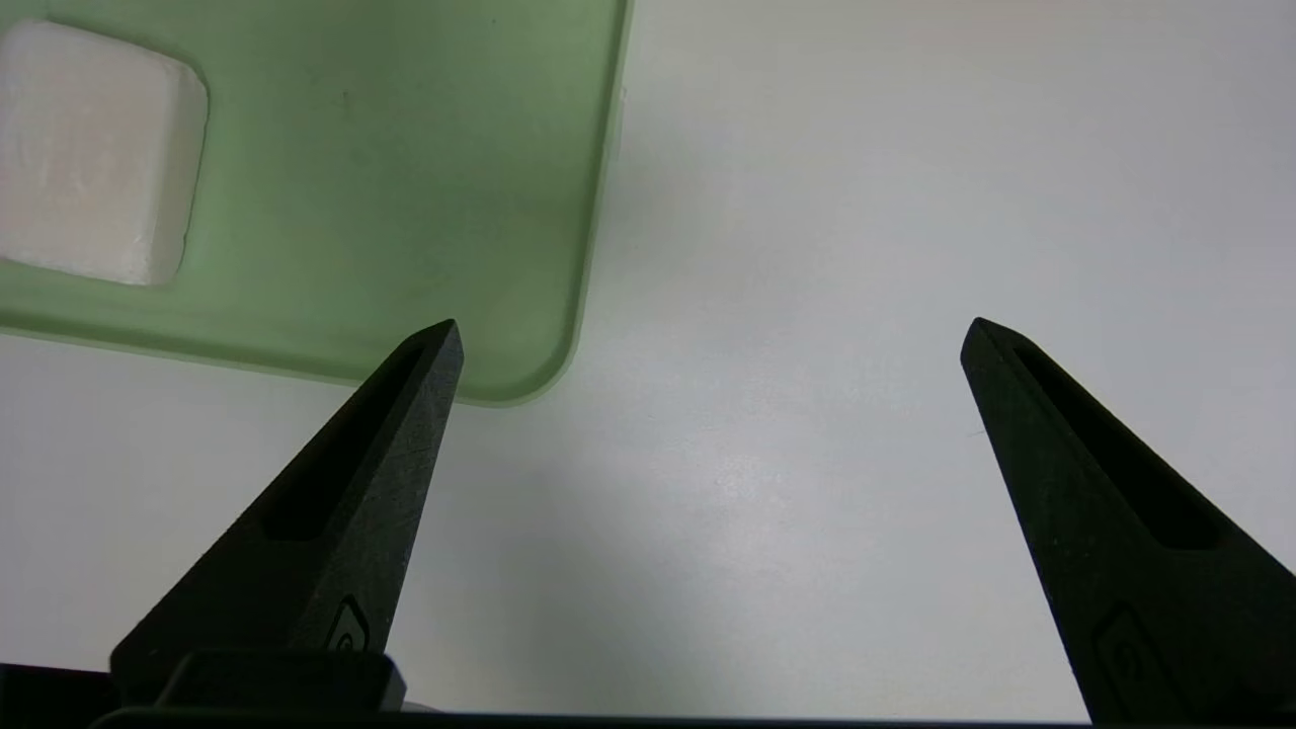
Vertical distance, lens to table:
29.0 centimeters
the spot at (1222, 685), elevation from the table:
23.7 centimeters
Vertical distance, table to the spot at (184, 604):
22.4 centimeters
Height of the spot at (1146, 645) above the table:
22.7 centimeters
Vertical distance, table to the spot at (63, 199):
3.1 centimeters
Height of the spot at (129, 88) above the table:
3.0 centimeters
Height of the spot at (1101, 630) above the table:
22.0 centimeters
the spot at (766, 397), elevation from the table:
0.0 centimeters
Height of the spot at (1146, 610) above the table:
22.7 centimeters
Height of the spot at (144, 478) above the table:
0.0 centimeters
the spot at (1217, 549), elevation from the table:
22.6 centimeters
